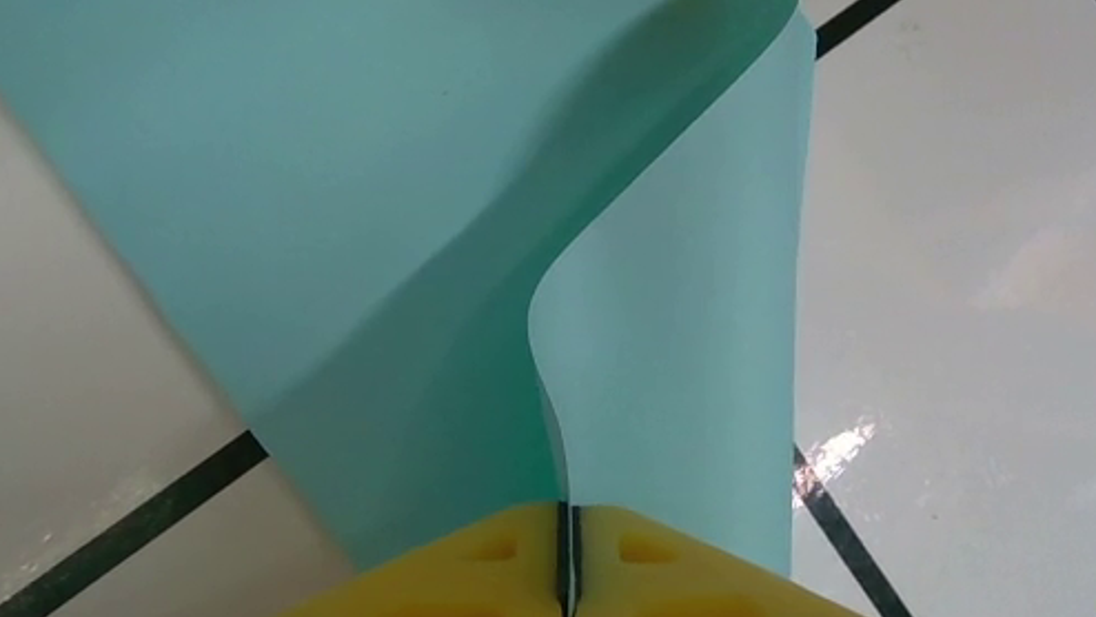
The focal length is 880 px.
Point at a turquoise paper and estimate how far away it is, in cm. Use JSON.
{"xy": [342, 98], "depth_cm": 11.1}
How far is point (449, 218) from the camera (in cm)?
11.3
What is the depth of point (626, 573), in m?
0.07
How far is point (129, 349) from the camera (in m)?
0.10
